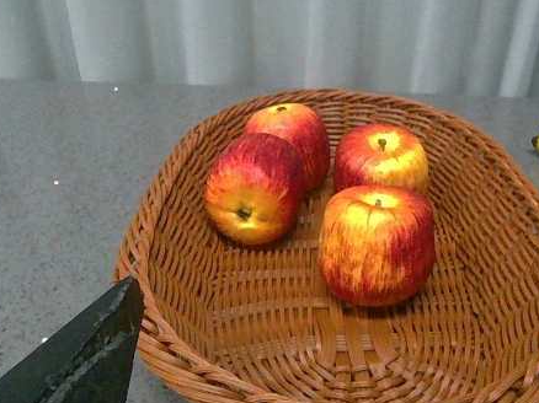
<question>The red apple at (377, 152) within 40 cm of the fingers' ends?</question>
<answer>Yep.</answer>
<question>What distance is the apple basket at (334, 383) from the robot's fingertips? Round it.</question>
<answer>About 16 cm.</answer>
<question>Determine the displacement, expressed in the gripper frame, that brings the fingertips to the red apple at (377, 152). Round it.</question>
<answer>Right by 5 cm, down by 8 cm, forward by 23 cm.</answer>
